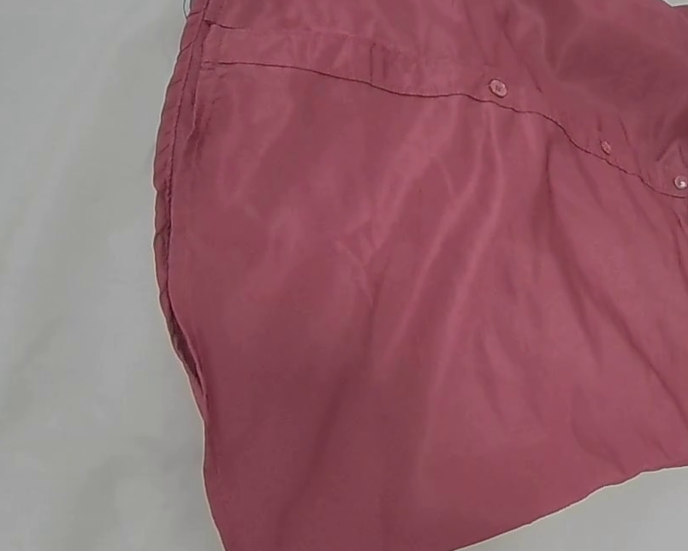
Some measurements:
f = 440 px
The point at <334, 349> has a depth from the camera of 17.9 centimetres.
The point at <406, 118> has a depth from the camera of 23.1 centimetres.
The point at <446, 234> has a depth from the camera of 21.2 centimetres.
